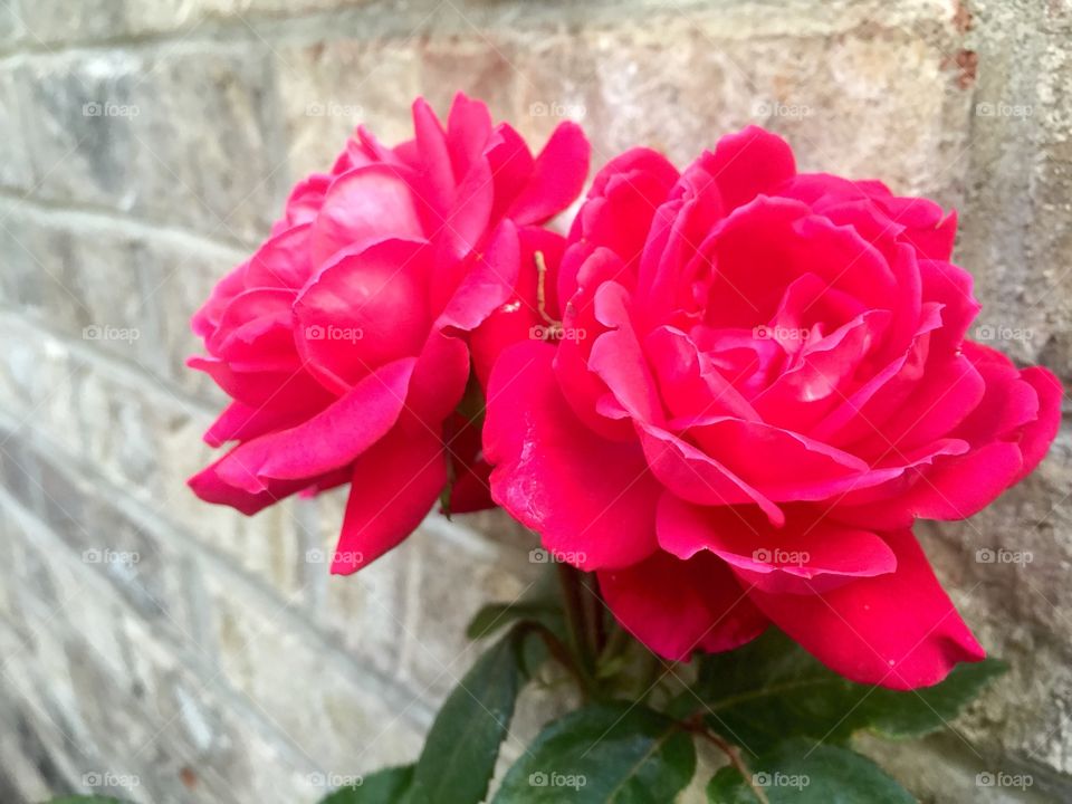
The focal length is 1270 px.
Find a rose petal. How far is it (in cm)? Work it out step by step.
Position in the image: (879, 623)
Opposite edges: (749, 596), (973, 637)
Apparent span = √((973 - 749)² + (637 - 596)²) = 228 px
Actual span ≈ 3.3 cm
Distance from the camera = focal length · actual span / apparent span = 1270 · 3.3 / 228 = 18.4 cm
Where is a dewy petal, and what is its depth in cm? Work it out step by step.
Position in the image: (774, 547)
Opposite edges: (658, 525), (895, 567)
Apparent span = √((895 - 658)² + (567 - 525)²) = 241 px
Actual span ≈ 3.4 cm
Distance from the camera = focal length · actual span / apparent span = 1270 · 3.4 / 241 = 17.9 cm
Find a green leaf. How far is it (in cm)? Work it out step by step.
Position in the image: (816, 697)
Opposite edges: (682, 695), (1002, 672)
Apparent span = √((1002 - 682)² + (695 - 672)²) = 321 px
Actual span ≈ 5.9 cm
Distance from the camera = focal length · actual span / apparent span = 1270 · 5.9 / 321 = 23.3 cm
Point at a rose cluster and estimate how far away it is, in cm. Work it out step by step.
Position in the image: (633, 377)
Opposite edges: (218, 290), (1029, 471)
Apparent span = √((1029 - 218)² + (471 - 290)²) = 831 px
Actual span ≈ 12.3 cm
Distance from the camera = focal length · actual span / apparent span = 1270 · 12.3 / 831 = 18.8 cm
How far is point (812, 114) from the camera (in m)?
0.245
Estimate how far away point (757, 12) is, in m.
0.248
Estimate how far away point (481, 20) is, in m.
0.303
